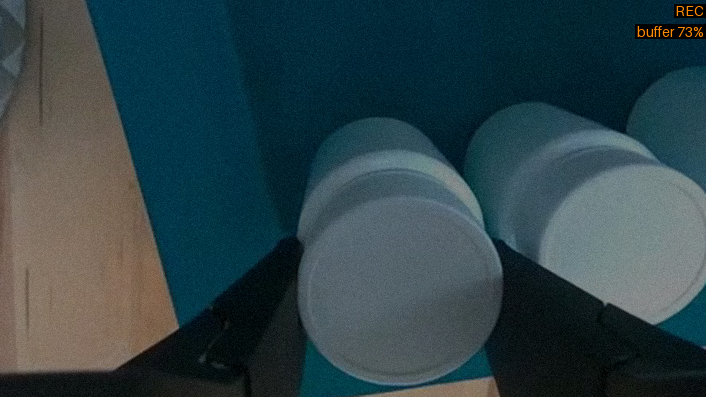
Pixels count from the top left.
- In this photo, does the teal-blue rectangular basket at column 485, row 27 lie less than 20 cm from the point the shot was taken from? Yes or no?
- yes
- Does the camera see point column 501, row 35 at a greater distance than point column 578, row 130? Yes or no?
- yes
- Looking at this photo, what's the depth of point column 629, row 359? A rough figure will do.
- about 6 cm
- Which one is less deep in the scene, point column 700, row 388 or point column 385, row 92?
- point column 700, row 388
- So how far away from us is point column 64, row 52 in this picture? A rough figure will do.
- about 16 cm
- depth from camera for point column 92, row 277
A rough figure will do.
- about 18 cm
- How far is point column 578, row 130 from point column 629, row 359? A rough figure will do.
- about 7 cm
